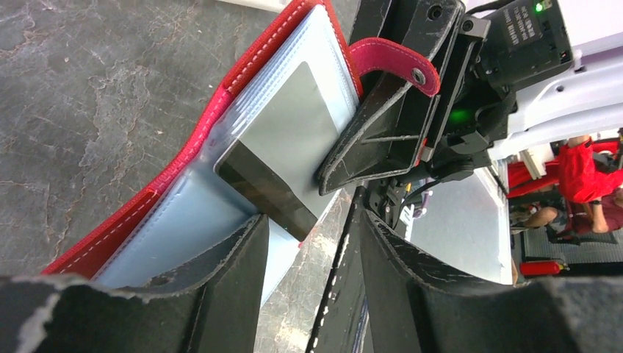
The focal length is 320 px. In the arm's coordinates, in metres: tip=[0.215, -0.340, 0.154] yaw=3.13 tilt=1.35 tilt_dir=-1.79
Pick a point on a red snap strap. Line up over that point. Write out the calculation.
Red snap strap: pixel (377, 53)
Going straight down, the gripper lands at: (297, 221)
Error right in the picture ≈ 0.009 m
Error up in the picture ≈ 0.077 m
Picture right, in the arm's axes = (cos(yaw), sin(yaw)) = (cos(3.13), sin(3.13)) = (-1.000, 0.012)
Picture up, in the arm's axes = (-sin(yaw), cos(yaw)) = (-0.012, -1.000)
Move = error right × picture right + error up × picture up = 0.009 × (-1.000, 0.012) + 0.077 × (-0.012, -1.000) = (-0.010, -0.077) m
Goal = tip + move = (0.215, -0.340) + (-0.010, -0.077) = (0.205, -0.417) m
Length of the move = √((-0.010)² + (-0.077)²) = 0.078 m
Already lined up (within 0.02 m)? 0.078 ≥ 0.02, so no
